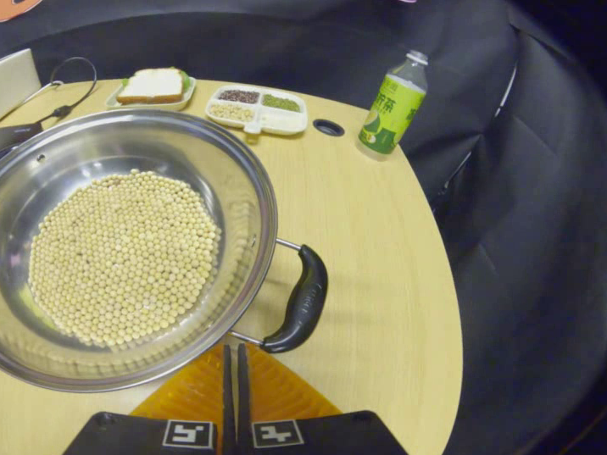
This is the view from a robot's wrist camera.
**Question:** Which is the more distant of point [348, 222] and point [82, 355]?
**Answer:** point [348, 222]

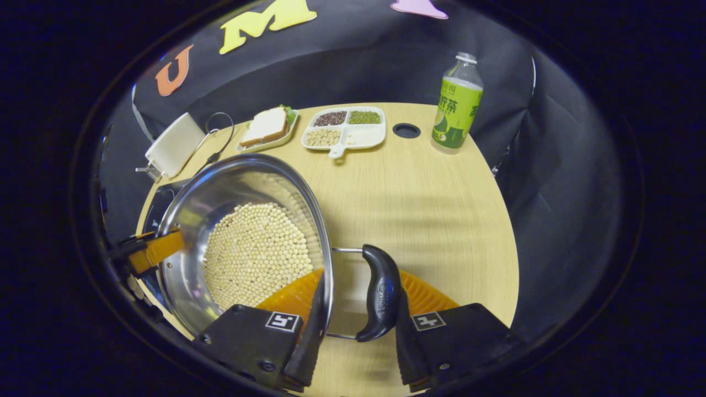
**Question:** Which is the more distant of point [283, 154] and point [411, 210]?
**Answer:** point [283, 154]

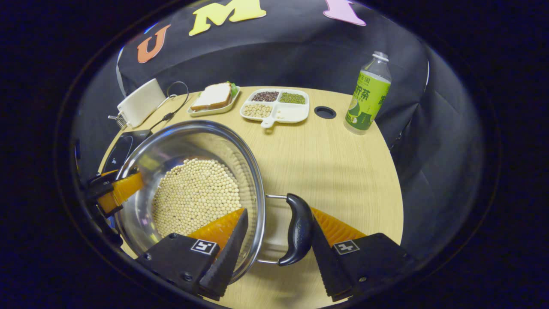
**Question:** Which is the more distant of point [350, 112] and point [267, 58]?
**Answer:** point [267, 58]

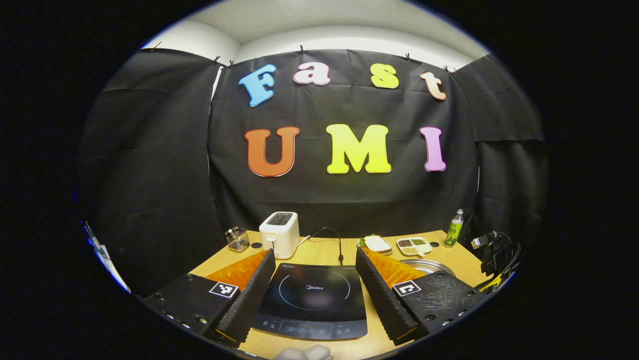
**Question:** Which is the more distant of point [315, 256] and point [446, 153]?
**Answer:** point [446, 153]

